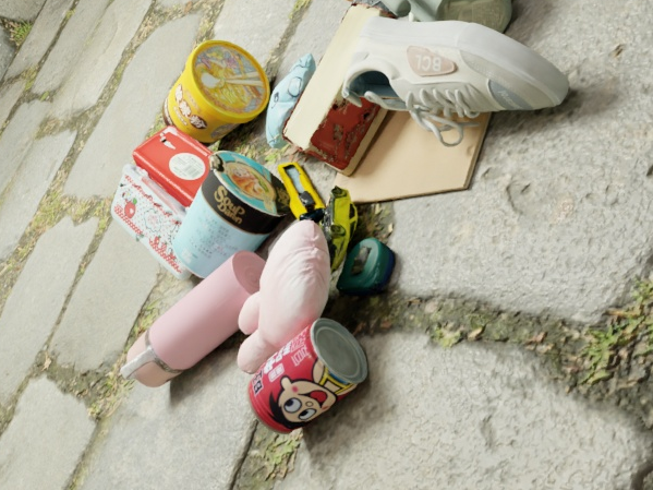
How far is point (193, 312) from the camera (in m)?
1.044
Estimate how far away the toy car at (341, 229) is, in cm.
97.9
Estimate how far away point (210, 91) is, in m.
1.285
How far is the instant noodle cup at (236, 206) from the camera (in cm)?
112.6
